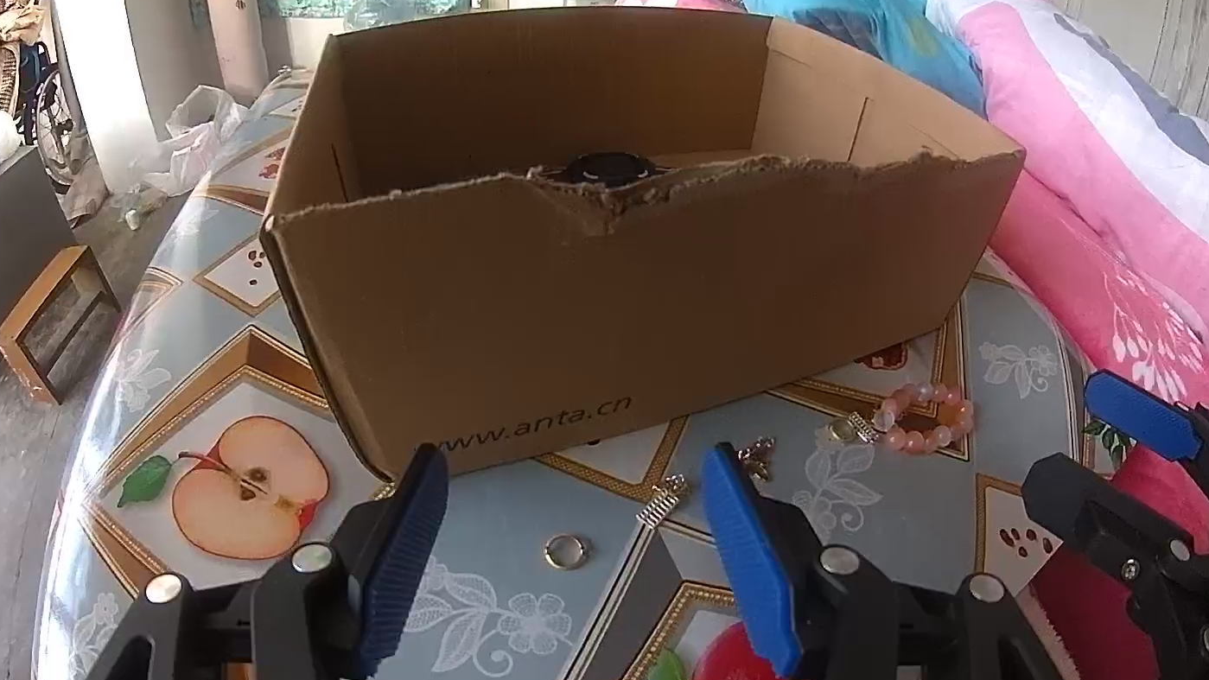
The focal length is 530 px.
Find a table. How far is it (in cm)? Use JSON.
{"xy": [482, 602], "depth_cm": 15.3}
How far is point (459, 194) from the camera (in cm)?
10.9
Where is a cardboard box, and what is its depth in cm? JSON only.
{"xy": [638, 300], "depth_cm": 15.1}
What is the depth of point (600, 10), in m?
0.28
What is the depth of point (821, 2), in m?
0.45
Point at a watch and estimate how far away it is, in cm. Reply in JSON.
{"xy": [607, 168], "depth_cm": 32.4}
